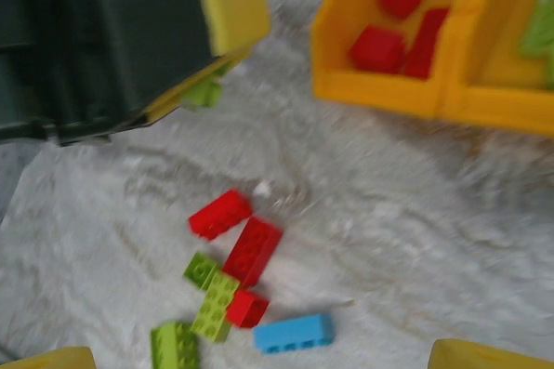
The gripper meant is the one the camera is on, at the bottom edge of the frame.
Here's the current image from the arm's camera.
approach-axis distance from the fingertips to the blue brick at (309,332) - 6.2 inches
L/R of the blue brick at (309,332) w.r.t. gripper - Right
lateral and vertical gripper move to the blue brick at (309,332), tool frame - Right by 1.6 inches, down by 5.2 inches
